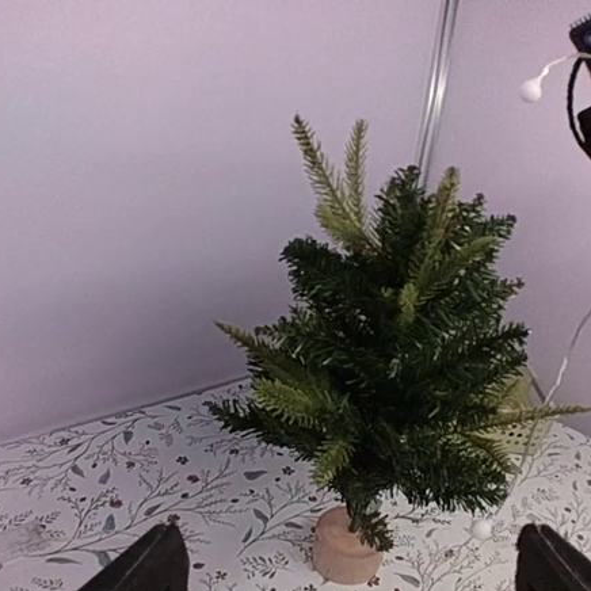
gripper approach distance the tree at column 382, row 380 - 0.220 metres
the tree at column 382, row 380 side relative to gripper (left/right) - right
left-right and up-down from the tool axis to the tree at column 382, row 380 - 0.023 metres right, 0.097 metres down
